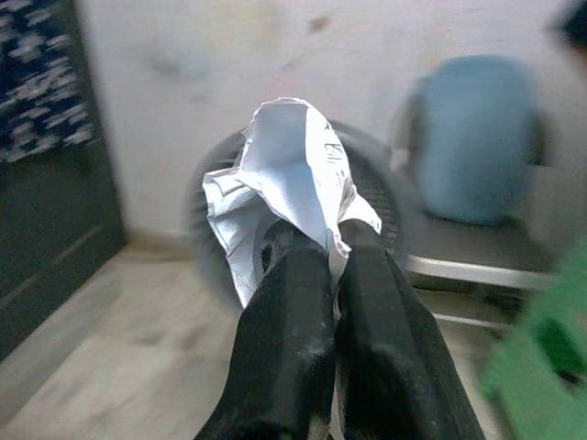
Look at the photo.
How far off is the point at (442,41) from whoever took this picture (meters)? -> 0.979 meters
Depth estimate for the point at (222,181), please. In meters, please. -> 0.113 meters
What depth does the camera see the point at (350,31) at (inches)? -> 39.8 inches
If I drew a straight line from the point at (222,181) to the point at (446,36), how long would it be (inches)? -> 41.9 inches
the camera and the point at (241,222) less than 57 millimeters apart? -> Nope
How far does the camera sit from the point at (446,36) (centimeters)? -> 97.2 centimeters
